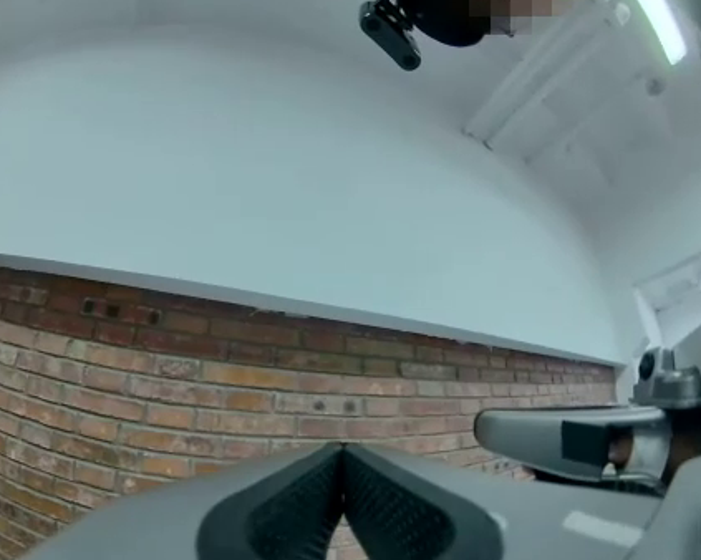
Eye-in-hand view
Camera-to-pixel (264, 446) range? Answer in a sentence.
Pixel (264, 446) sits about 45.4 centimeters away.

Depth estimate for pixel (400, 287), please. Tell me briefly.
Maybe 62.8 centimeters.

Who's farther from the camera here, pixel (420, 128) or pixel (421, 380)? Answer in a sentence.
That's pixel (420, 128).

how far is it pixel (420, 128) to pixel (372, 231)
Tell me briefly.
Best guess: 82.1 centimeters.

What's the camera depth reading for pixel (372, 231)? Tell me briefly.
Estimated at 67.8 centimeters.

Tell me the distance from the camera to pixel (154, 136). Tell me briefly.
About 55.2 centimeters from the camera.

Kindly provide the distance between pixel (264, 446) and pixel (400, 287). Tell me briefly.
Around 49.9 centimeters, point to point.

